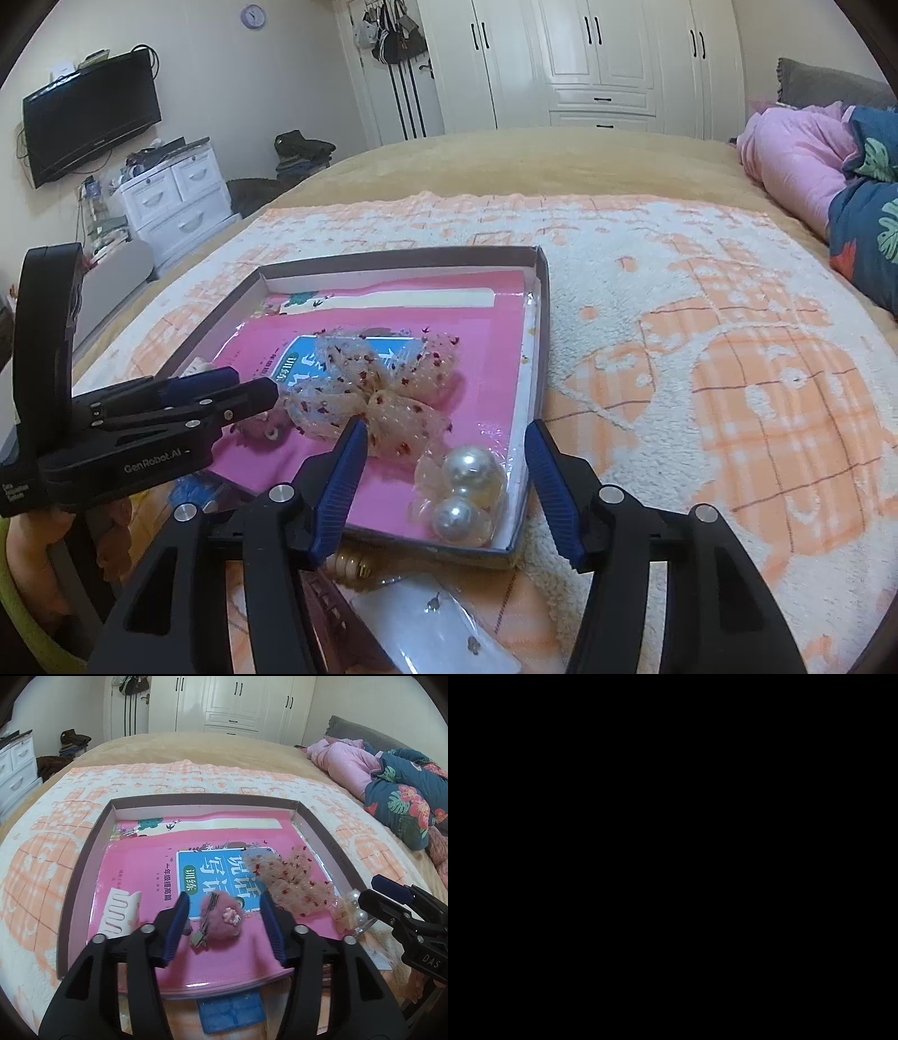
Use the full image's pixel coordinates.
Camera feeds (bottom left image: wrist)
[request] How far away does the shallow box at (83, 855) sit from the point where this was shot? Give it in inches. Format: JSON
[reply] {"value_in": 5.2}
[request] Compute the depth of the white comb at (120, 914) in camera coordinates. Give it in inches. Format: JSON
[reply] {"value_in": 3.9}
[request] In the actual world, the fuzzy pink hair clip at (221, 919) is how far from the sheer dotted bow at (286, 877)? Give it in inches. Format: JSON
[reply] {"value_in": 3.0}
